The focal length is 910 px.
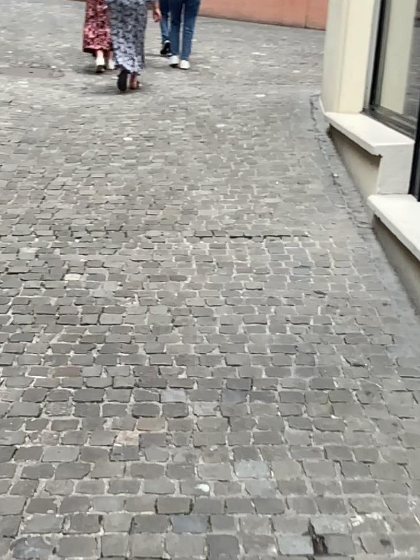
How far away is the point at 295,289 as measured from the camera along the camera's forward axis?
166 inches

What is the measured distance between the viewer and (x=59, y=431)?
2942 millimetres

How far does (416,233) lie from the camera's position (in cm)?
419

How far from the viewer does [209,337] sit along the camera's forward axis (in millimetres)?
3704

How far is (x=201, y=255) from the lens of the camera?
4653 mm

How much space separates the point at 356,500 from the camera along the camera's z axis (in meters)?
2.60

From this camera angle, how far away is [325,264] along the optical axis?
457 cm

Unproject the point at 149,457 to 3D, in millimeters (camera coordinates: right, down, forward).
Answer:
(-189, 553, 2805)

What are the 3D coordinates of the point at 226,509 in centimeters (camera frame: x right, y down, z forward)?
(5, 65, 253)

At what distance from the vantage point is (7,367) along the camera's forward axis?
341 centimetres

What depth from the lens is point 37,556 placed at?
2285 mm
